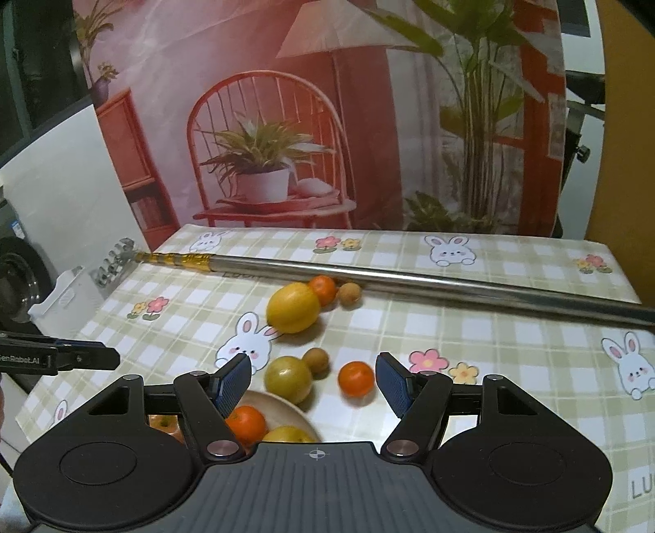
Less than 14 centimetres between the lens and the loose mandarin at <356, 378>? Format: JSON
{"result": false}
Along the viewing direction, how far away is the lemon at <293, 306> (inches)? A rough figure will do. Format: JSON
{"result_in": 13}
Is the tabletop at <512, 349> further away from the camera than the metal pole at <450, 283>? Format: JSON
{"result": false}
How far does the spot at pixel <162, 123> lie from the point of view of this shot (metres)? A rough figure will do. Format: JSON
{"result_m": 0.67}
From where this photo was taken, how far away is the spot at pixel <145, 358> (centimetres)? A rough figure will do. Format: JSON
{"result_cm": 37}
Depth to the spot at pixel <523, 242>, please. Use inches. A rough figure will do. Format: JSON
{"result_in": 17}
